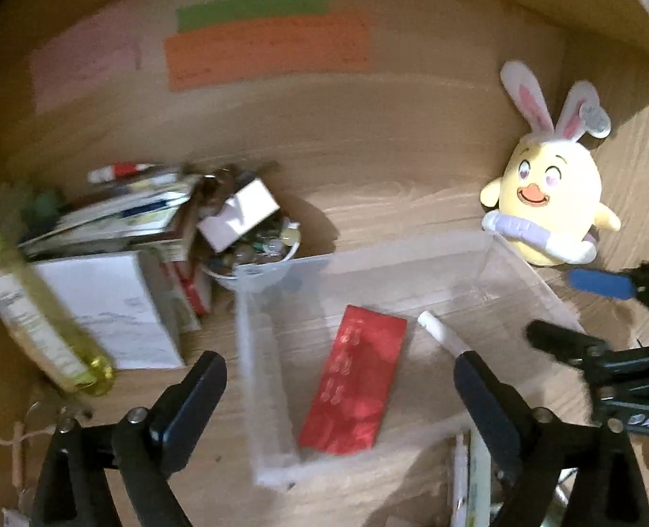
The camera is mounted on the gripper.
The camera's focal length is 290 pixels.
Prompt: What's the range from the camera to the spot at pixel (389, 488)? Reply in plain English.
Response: The depth is 16.1 centimetres.

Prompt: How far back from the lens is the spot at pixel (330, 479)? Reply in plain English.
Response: 17.0 centimetres or so.

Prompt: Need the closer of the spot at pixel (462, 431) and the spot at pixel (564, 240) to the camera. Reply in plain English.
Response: The spot at pixel (462, 431), I think.

